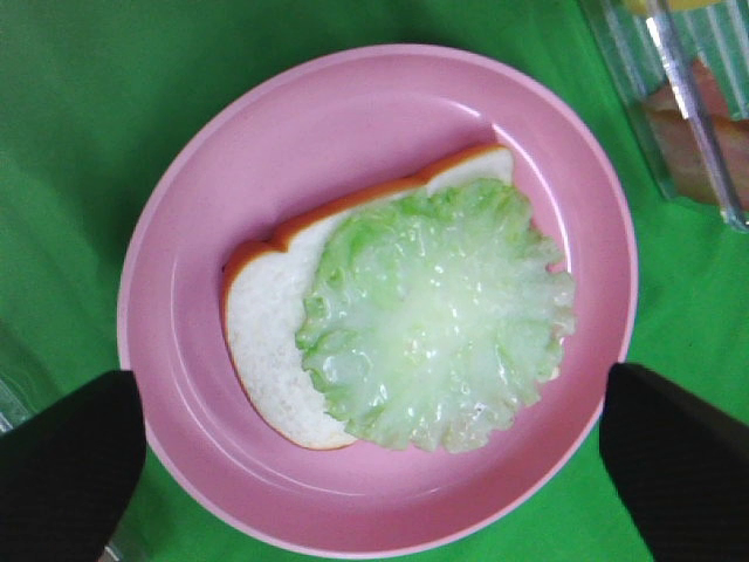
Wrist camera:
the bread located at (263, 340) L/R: Left
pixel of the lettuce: (438, 316)
